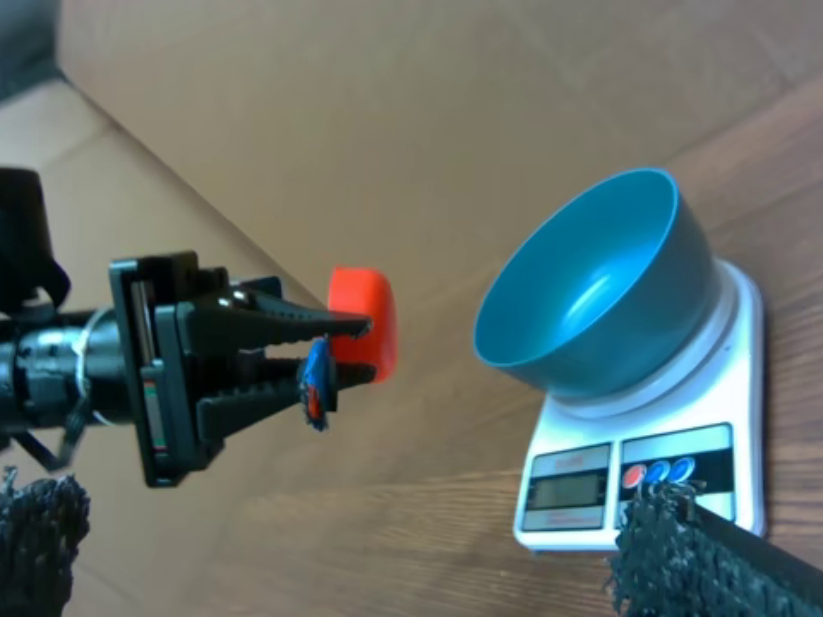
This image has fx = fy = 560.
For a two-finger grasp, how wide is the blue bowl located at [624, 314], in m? about 0.135 meters
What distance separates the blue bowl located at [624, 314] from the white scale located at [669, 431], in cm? about 7.9 centimeters
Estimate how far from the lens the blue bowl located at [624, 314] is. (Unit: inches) about 11.8 inches
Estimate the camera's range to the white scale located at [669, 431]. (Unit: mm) about 319 millimeters
